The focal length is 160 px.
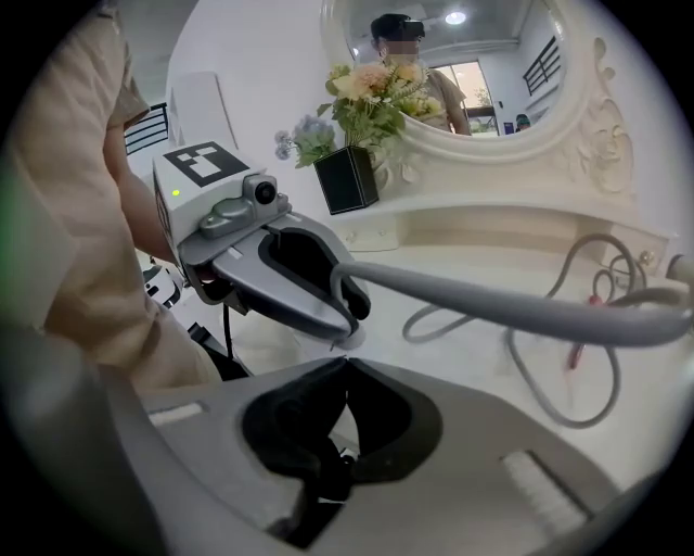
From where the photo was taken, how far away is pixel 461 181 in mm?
265

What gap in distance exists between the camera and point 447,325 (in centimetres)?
14.6

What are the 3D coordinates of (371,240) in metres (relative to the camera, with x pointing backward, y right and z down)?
(-0.343, 0.050, -0.077)

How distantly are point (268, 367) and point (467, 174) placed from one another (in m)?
0.469

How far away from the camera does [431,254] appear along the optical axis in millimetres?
276

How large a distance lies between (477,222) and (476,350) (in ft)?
0.952

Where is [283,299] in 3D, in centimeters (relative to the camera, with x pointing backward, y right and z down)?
(-9.3, -3.8, 1.3)

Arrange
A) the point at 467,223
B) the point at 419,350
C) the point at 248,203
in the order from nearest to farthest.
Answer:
the point at 248,203, the point at 419,350, the point at 467,223

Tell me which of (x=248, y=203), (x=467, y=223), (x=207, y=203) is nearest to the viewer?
(x=207, y=203)

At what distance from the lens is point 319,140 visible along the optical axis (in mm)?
319

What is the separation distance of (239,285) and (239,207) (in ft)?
0.186

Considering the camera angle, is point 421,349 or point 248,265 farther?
point 421,349

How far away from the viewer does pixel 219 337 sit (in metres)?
0.771

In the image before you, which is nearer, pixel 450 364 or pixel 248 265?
pixel 248 265

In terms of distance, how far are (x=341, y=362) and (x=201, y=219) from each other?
136 mm

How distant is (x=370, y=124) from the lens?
22.6 centimetres

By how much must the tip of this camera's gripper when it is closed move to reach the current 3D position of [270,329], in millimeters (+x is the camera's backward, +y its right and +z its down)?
(-133, -116, 31)

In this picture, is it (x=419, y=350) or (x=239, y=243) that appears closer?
(x=239, y=243)

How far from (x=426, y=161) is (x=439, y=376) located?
377 millimetres

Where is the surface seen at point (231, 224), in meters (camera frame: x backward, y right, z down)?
(-0.098, -0.082, -0.037)

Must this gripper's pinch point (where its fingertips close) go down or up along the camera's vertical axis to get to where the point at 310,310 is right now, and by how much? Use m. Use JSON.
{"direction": "up", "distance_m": 0.033}

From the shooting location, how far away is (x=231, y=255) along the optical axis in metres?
0.095

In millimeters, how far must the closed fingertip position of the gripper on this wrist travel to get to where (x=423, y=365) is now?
80

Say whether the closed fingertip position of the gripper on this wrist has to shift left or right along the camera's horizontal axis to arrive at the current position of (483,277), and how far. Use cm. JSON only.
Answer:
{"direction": "right", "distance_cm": 19.0}

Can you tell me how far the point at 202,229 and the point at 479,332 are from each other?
0.242 meters

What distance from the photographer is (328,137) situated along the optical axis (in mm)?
322

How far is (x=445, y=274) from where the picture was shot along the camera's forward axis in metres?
0.218
